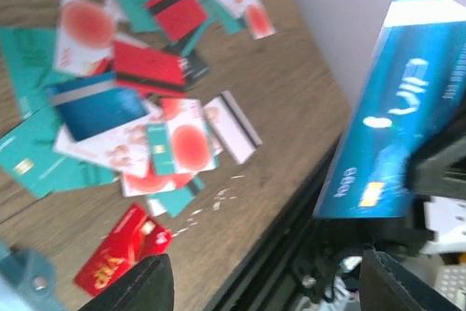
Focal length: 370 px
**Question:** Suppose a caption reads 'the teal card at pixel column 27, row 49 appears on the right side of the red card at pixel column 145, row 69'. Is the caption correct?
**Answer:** no

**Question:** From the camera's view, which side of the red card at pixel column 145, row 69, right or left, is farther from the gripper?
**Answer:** left

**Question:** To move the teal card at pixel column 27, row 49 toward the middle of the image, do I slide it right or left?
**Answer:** right

